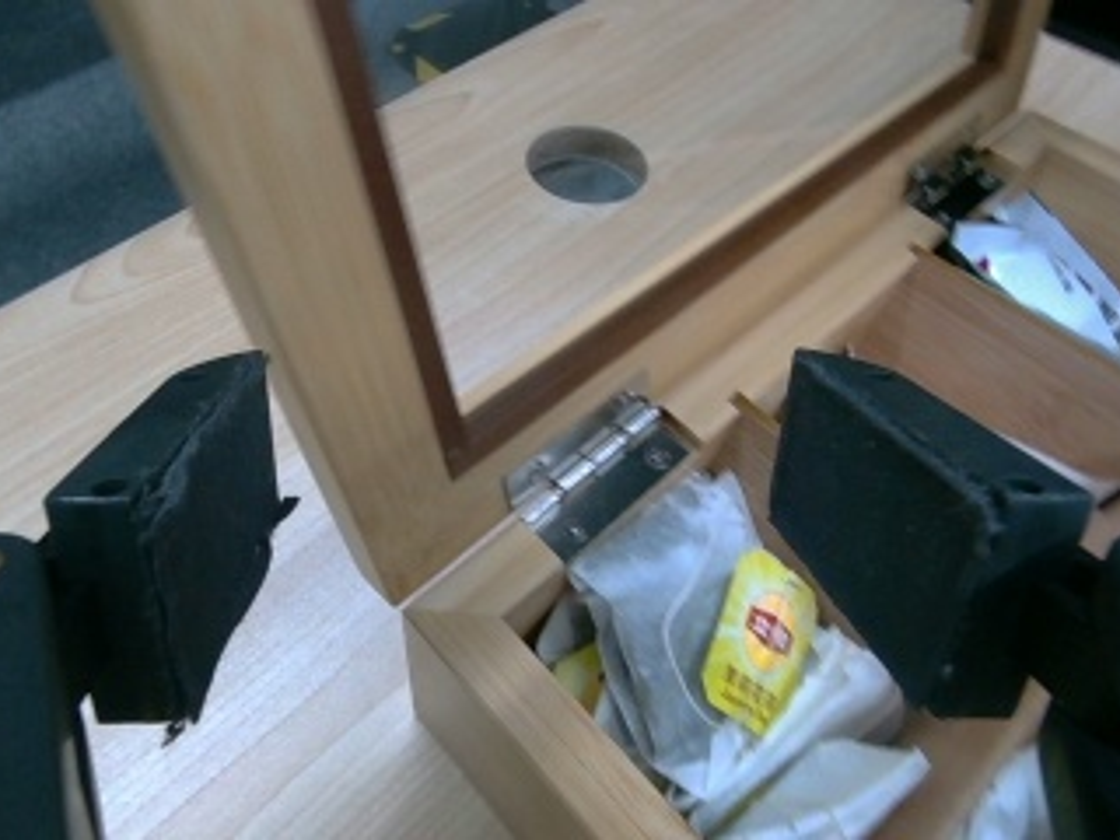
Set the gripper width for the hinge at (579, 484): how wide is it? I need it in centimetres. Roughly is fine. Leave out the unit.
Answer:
2
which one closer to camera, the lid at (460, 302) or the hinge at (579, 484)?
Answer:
hinge
